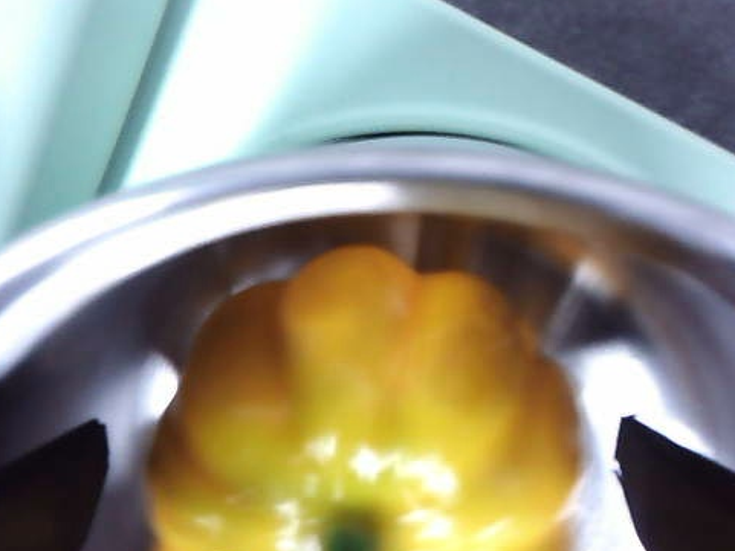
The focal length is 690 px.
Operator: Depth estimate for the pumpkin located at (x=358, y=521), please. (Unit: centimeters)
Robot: approx. 11.2 cm
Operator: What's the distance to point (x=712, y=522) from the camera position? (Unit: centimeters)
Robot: approx. 9.3 cm
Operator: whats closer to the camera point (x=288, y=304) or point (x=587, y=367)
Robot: point (x=288, y=304)
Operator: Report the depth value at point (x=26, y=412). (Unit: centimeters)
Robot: approx. 13.6 cm
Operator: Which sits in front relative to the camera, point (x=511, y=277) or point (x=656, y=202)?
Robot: point (x=656, y=202)
